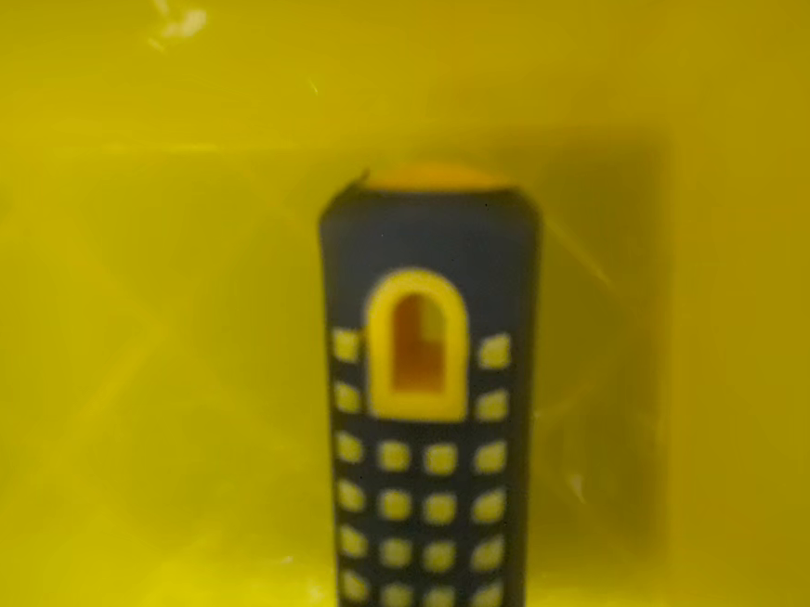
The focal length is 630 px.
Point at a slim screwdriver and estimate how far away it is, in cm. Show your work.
Pixel: (426, 485)
Opposite edges: (334, 536), (527, 541)
Span in pixels = sqrt((527 - 334)^2 + (541 - 536)^2) = 193 px
Actual span ≈ 2.3 cm
Depth = focal length * actual span / span in pixels = 630 * 2.3 / 193 = 7.5 cm
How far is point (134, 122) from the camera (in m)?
0.113
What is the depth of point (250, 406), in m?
0.122
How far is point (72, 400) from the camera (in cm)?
12.1
